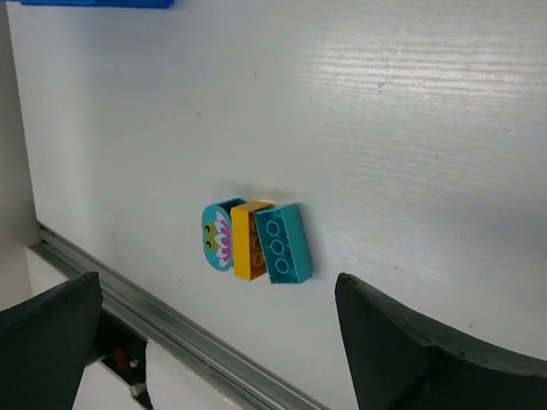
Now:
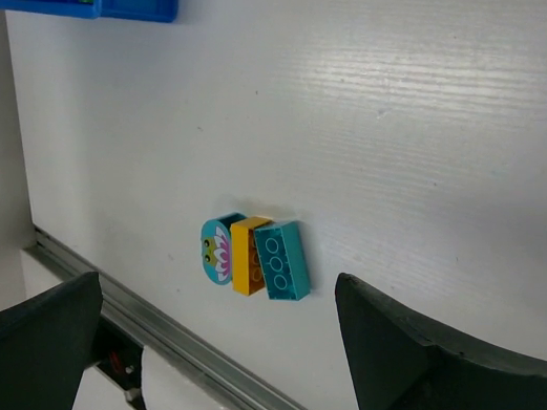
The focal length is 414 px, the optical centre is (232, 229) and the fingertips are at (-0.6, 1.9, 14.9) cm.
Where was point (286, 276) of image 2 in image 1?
[288, 260]
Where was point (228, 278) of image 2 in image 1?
[229, 263]
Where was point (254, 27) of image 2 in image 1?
[251, 8]
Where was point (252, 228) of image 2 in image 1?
[252, 211]
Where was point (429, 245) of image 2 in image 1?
[433, 220]
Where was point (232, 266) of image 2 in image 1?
[233, 252]
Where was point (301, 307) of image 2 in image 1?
[303, 291]
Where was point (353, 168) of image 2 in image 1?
[353, 146]
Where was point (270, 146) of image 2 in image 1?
[269, 128]
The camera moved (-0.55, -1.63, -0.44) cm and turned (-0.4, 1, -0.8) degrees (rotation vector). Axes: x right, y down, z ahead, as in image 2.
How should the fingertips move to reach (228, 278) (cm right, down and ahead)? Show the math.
Match in image 1: (229, 263)
Lens distortion: small
Corrected for the turn = (229, 263) rotated by (0.4, -1, 0.8) degrees = (221, 260)
Parallax in y = 260 - 278 = -18 px
Pixels from centre = 260 - 229 = 31 px
Depth = (focal length × move down - pixels from centre × move ahead) / parallax = (414 × (-1.63) - 31 × (-0.44)) / (-18) = (-674.82 - (-13.64)) / (-18) = -661.18 / (-18) = 36.7 cm
Right of the camera = (x - centre x) × depth / focal length = (228 - 232) × 36.7 / 414 = -0.4 cm
Down from the camera = (y - centre y) × depth / focal length = (278 - 229) × 36.7 / 414 = 4.3 cm
From the fingertips = (right, down, depth) - fingertips = (-0.4, 4.3, 36.7) - (-0.6, 1.9, 14.9) = (0.2, 2.4, 21.8) cm
Between the fingers? no
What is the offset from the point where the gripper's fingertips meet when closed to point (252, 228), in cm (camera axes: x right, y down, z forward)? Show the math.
Match in image 1: (252, 211)
Lens distortion: small
Corrected for the turn = (252, 211) rotated by (0.4, -1, 0.8) degrees = (245, 208)
Parallax in y = 208 - 228 = -20 px
Pixels from centre = 208 - 229 = -21 px
Depth = (focal length × move down - pixels from centre × move ahead) / parallax = (414 × (-1.63) - (-21) × (-0.44)) / (-20) = (-674.82 - 9.24) / (-20) = -684.06 / (-20) = 34.2 cm
Right of the camera = (x - centre x) × depth / focal length = (252 - 232) × 34.2 / 414 = 1.7 cm
Down from the camera = (y - centre y) × depth / focal length = (228 - 229) × 34.2 / 414 = -0.1 cm
From the fingertips = (right, down, depth) - fingertips = (1.7, -0.1, 34.2) - (-0.6, 1.9, 14.9) = (2.3, -2.0, 19.3) cm
Between the fingers? no
